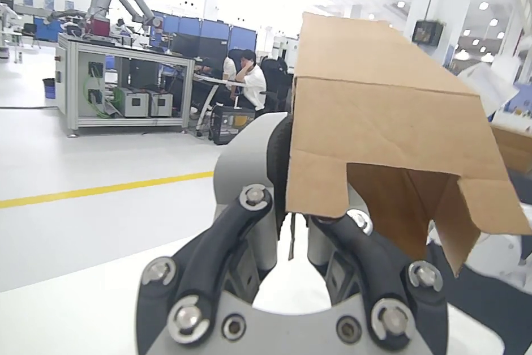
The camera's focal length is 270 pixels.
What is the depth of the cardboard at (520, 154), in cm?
97.6
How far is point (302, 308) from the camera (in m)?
0.499
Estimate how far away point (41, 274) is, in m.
1.160
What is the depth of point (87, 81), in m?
2.565
